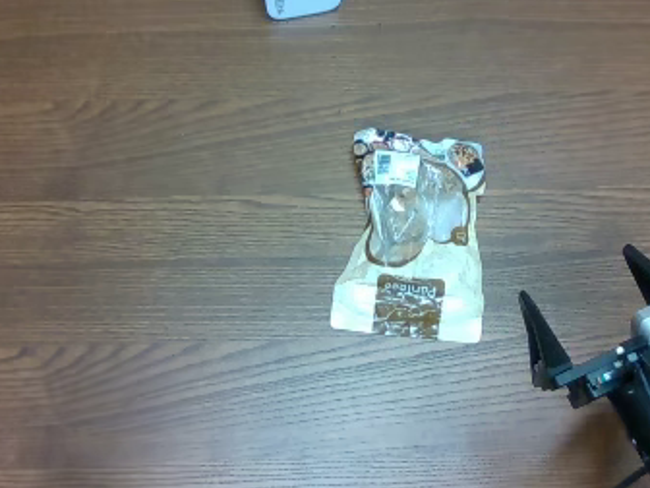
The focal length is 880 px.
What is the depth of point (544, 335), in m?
0.701
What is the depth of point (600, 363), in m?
0.680
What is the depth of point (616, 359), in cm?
67.9
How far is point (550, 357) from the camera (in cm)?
68.8
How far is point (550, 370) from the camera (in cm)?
68.2
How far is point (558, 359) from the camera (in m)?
0.686
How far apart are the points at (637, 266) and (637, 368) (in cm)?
10.1
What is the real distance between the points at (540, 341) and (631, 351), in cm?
6.8
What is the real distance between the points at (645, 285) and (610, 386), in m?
0.111
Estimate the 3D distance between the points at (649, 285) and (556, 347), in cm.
11.2
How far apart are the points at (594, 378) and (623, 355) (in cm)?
2.9
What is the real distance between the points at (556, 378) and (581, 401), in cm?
3.7
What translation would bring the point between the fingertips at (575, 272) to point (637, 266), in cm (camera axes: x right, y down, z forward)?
5.2, -0.5, 0.0
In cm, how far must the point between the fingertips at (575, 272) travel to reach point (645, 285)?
6.0
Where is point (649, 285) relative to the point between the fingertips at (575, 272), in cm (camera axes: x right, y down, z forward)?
6.2, 1.1, 0.1
